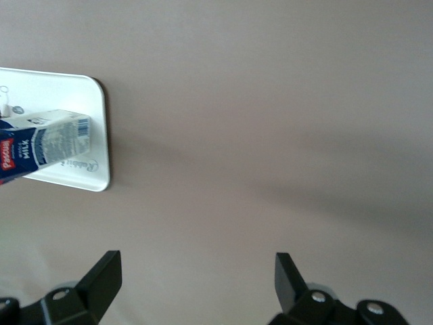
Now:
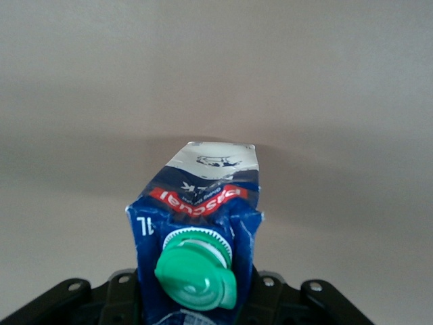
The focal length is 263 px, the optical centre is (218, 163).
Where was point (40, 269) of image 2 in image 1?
[194, 259]
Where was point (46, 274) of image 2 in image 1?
[197, 264]
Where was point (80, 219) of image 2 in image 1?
[236, 224]
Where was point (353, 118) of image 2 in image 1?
out of view
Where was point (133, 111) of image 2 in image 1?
[301, 144]
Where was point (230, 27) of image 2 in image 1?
[400, 83]
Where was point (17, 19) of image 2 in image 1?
[225, 74]
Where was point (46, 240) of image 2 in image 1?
[204, 237]
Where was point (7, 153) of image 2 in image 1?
[191, 168]
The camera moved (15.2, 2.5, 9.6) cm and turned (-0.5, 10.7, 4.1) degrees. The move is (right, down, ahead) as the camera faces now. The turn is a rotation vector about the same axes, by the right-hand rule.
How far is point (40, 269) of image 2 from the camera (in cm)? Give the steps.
Match in image 1: (194, 259)
Lens distortion: small
Without the rotation = (194, 259) rotated by (0.5, -10.7, -4.1) degrees = (150, 263)
Parallax in x = 150 - 40 = 110 px
Pixels from centre = 150 - 218 = -68 px
Depth = (focal length · move right - pixels from centre · move ahead) / parallax = (263 · 15.2 - (-68) · 9.6) / 110 = (3997.6 - (-652.8)) / 110 = 4650.4 / 110 = 42.3 cm
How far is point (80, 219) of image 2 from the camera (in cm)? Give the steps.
Match in image 1: (236, 224)
Lens distortion: small
Without the rotation = (236, 224) rotated by (0.5, -10.7, -4.1) degrees = (191, 222)
Parallax in x = 191 - 80 = 111 px
Pixels from centre = 191 - 218 = -27 px
Depth = (focal length · move right - pixels from centre · move ahead) / parallax = (263 · 15.2 - (-27) · 9.6) / 111 = (3997.6 - (-259.2)) / 111 = 4256.8 / 111 = 38.3 cm
